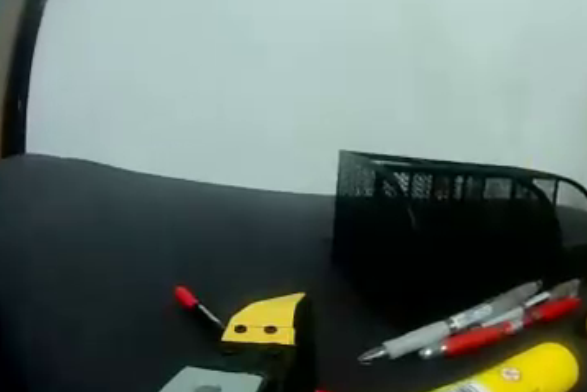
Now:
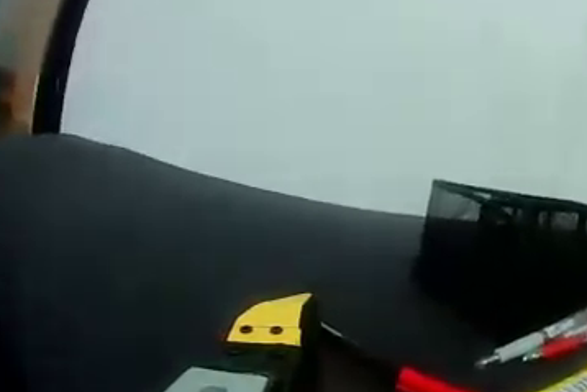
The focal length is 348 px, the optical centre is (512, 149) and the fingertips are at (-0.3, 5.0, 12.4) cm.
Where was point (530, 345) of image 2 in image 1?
[430, 337]
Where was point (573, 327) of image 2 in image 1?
[492, 314]
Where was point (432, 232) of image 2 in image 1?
[342, 210]
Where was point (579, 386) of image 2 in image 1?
out of view
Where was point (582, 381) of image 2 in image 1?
out of view
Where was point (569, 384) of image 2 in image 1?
out of view
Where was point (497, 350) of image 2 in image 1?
[386, 343]
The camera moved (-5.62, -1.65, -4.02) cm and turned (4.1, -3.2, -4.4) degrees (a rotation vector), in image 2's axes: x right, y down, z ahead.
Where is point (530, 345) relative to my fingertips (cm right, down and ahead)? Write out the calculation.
In image 1: (430, 337)
Lens distortion: too large to triangulate
Estimated depth ≈ 20.3 cm
Right of the camera ≈ 1.2 cm
Down from the camera ≈ 12.9 cm
From the fingertips = (right, down, depth) − fingertips = (1.2, 12.9, 20.3) − (-0.3, 5.0, 12.4) = (1.5, 7.9, 7.9) cm
Between the fingers? no
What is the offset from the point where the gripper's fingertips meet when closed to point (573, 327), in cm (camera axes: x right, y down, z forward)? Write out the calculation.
In image 1: (492, 314)
Lens distortion: too large to triangulate
Estimated depth ≈ 23.7 cm
Right of the camera ≈ 4.6 cm
Down from the camera ≈ 13.5 cm
From the fingertips = (right, down, depth) − fingertips = (4.6, 13.5, 23.7) − (-0.3, 5.0, 12.4) = (4.9, 8.5, 11.3) cm
Between the fingers? no
